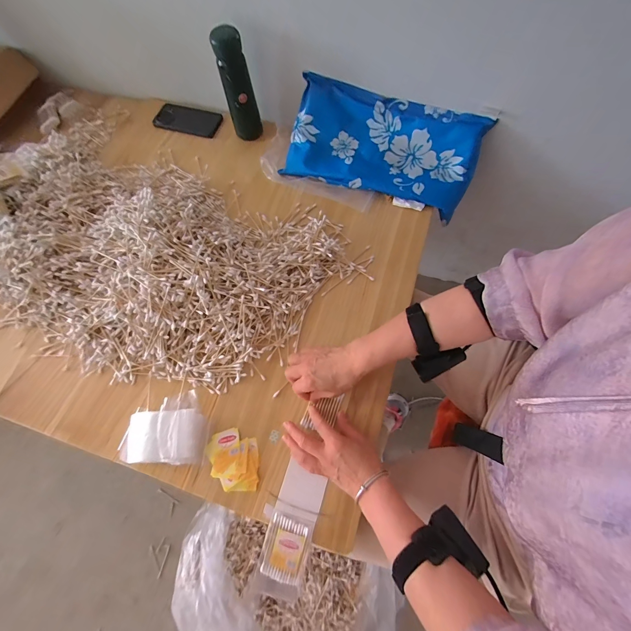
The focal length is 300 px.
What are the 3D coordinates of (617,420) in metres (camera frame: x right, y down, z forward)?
(0.201, 0.070, 0.198)

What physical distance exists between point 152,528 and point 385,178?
40.97 inches

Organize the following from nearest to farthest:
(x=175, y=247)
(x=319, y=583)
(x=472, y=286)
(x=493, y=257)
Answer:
(x=472, y=286)
(x=175, y=247)
(x=319, y=583)
(x=493, y=257)

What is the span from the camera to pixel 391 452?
842 mm

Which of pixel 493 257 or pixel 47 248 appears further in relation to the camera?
pixel 493 257

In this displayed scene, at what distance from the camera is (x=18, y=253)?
0.510 meters

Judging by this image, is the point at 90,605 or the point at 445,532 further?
the point at 90,605

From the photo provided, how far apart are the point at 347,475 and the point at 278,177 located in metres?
0.543

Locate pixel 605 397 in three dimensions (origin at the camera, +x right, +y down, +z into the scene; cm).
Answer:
(19.5, 5.5, 20.1)

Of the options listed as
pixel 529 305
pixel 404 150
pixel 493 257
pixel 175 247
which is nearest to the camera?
pixel 529 305

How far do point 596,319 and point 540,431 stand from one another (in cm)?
10.1

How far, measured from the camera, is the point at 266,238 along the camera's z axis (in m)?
0.562

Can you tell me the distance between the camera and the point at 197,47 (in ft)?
1.950

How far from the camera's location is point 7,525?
2.756 ft

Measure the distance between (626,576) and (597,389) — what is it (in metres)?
0.106

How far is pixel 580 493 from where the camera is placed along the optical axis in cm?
20.1

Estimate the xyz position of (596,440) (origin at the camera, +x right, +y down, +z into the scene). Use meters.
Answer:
(0.192, 0.086, 0.205)

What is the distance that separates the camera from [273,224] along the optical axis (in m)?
0.572

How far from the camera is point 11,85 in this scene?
2.220 ft

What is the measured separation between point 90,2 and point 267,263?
2.135 ft

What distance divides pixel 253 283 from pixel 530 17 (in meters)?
0.440

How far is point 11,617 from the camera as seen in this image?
2.573 ft

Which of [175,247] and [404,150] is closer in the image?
[175,247]
